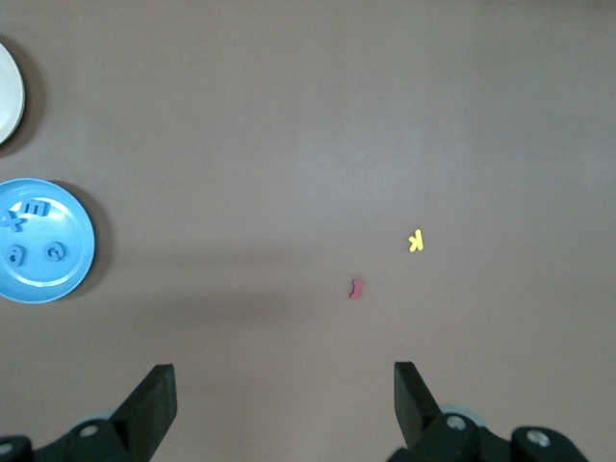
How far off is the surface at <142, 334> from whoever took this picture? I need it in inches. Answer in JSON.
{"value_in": 24.4}
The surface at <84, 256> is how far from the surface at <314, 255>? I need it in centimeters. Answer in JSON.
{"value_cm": 37.1}
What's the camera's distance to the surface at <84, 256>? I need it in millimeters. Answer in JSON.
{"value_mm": 594}
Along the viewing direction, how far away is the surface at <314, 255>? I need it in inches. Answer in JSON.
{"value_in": 24.3}
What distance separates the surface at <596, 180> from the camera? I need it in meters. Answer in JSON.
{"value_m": 0.620}
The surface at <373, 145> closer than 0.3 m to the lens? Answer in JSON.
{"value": false}
